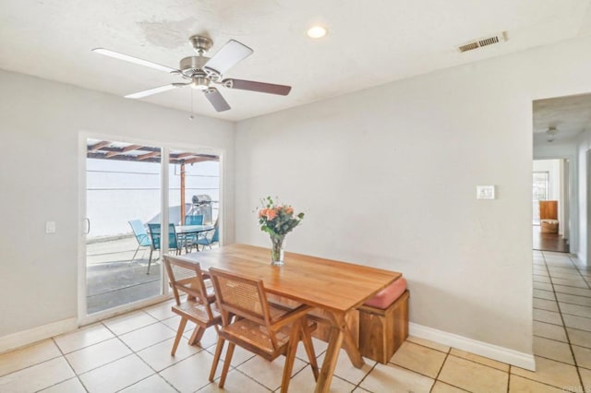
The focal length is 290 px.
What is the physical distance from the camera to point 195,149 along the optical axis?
4191 mm

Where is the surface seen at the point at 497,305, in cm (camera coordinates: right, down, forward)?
(166, 90, 243)

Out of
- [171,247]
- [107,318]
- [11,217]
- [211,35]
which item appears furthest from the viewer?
[171,247]

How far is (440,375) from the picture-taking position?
2.22 m

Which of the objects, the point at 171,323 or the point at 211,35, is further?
the point at 171,323

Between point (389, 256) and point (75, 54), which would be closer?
point (75, 54)

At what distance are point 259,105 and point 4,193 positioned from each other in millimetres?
2702

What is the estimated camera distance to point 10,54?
7.68ft

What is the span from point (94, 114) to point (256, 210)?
2.27 meters

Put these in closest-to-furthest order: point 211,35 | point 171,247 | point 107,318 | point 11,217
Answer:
point 211,35 → point 11,217 → point 107,318 → point 171,247

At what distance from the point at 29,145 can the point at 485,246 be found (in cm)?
422

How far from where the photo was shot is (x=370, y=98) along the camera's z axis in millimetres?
3133

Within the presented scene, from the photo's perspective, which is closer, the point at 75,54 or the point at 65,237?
the point at 75,54

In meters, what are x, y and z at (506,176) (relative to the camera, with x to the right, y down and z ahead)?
(1.71, -0.16, 2.39)

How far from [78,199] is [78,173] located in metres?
0.27

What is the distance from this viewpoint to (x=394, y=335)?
2545mm

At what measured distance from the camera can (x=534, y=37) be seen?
2111 mm

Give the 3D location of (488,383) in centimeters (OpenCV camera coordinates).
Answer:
(139, 135, 212)

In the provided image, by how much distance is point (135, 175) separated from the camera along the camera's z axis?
3.69 meters

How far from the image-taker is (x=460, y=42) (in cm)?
219

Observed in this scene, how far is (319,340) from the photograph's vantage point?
9.10ft

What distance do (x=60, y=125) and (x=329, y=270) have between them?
3.00 meters

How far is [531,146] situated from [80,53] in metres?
3.60
